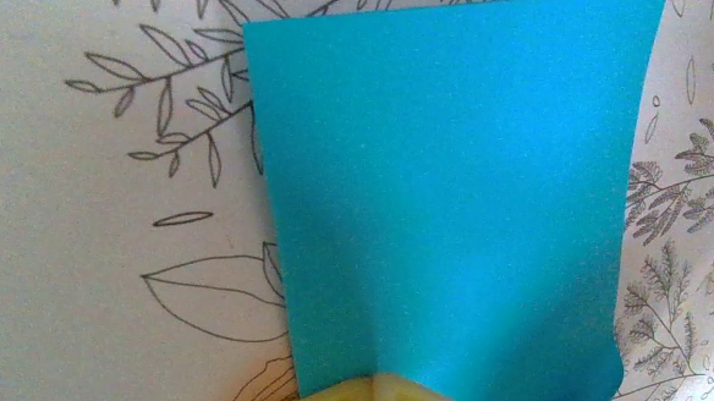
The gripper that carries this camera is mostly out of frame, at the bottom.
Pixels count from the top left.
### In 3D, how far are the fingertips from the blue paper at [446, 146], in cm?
5.1

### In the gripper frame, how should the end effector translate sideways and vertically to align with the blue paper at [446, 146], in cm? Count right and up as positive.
(1.3, 4.8)

